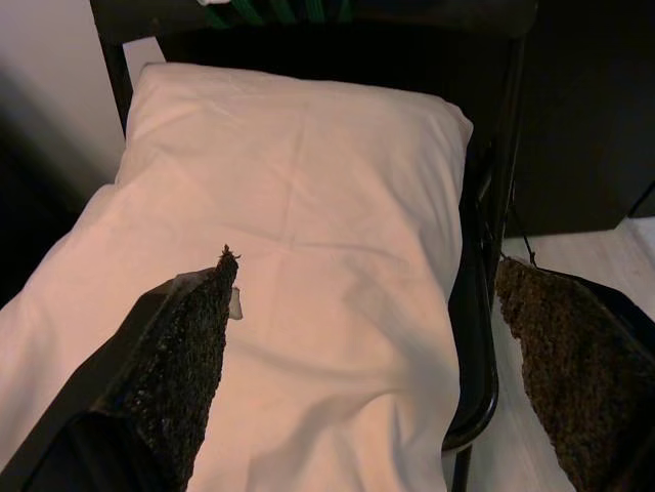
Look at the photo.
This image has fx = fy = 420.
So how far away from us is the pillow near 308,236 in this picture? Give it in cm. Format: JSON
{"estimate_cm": 27.7}
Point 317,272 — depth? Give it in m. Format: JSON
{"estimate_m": 0.264}
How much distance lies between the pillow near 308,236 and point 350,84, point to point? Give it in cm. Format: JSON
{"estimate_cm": 19.5}
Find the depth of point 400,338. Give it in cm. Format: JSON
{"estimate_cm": 26.5}
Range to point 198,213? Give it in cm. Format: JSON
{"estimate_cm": 28.0}
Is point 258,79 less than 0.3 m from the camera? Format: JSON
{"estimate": false}
